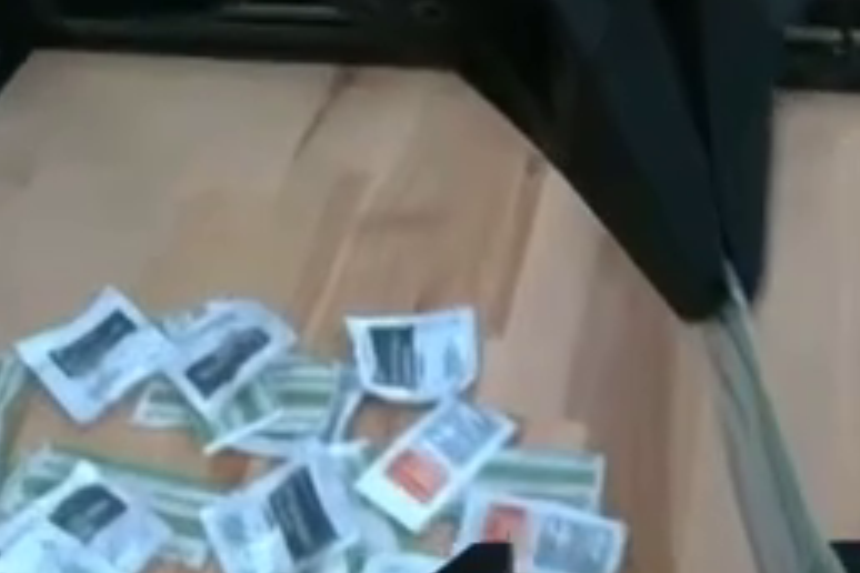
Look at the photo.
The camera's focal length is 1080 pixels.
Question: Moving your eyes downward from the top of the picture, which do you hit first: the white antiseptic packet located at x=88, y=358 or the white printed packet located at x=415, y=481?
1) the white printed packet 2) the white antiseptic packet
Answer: 2) the white antiseptic packet

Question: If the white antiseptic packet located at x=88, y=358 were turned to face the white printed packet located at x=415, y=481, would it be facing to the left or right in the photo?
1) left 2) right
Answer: 2) right

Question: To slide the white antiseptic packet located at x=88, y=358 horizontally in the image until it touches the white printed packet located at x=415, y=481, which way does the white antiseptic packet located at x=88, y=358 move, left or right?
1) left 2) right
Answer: 2) right

